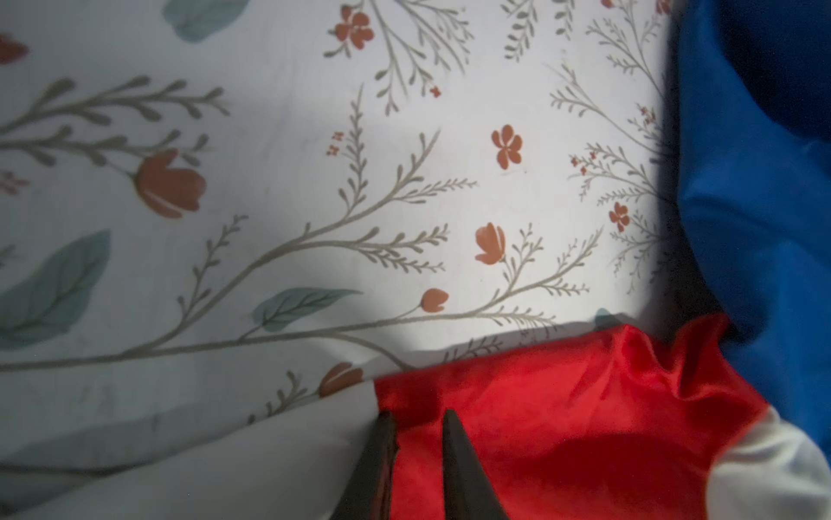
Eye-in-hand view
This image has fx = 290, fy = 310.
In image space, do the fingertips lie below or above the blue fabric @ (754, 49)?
In the picture, the fingertips are below the blue fabric @ (754, 49).
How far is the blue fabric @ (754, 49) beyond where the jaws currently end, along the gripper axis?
Measured along the approach axis, the fingertips are short of the blue fabric @ (754, 49) by 4.7 in.
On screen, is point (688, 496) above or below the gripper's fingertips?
In the image, point (688, 496) is below the gripper's fingertips.
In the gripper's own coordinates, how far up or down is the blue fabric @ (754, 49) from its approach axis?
The up/down move of the end effector in its own frame that lines it up with the blue fabric @ (754, 49) is 4.4 in up.
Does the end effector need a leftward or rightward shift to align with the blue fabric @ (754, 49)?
In the photo, the blue fabric @ (754, 49) is found to the right of the gripper.
